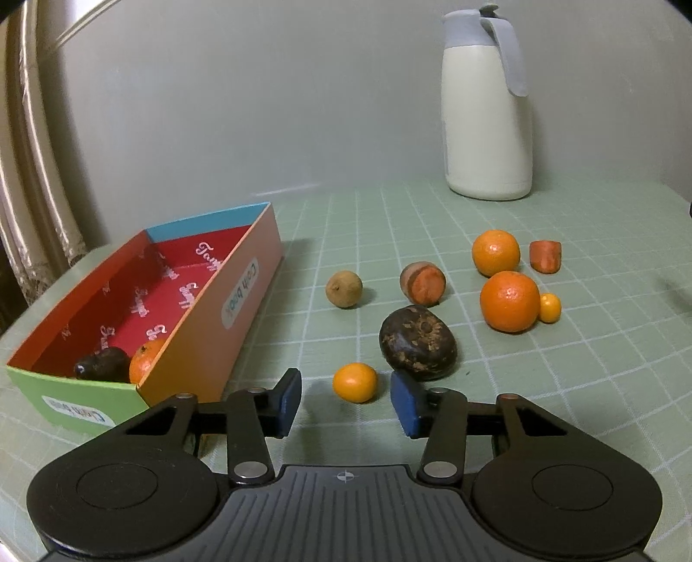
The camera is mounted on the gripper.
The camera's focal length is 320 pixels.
> what depth is the carrot-like stub located at <546, 256> at
Reply in plain English.
231 mm, roughly.
> Let's figure out how wide the small orange kumquat located at <354, 383> is. Reply in plain English.
roughly 23 mm
> Which lies at a shorter distance from the camera: the small orange kumquat located at <354, 383> or the colourful box located at <242, 298>? Reply in plain English.
The small orange kumquat is closer to the camera.
> Would the small tan fruit located at <344, 288> make it through a 40 mm-wide passage? Yes or no?
Yes
> So how far away from us is the dark brown fruit located at <417, 344> in this picture? Reply in plain English.
Roughly 160 mm from the viewpoint.
> Looking at the picture, what's the actual width of the dark brown fruit located at <417, 344>? Reply in plain English.
It measures about 46 mm.
> distance camera the cream thermos jug located at <488, 125>
Reply in plain English.
Roughly 325 mm.
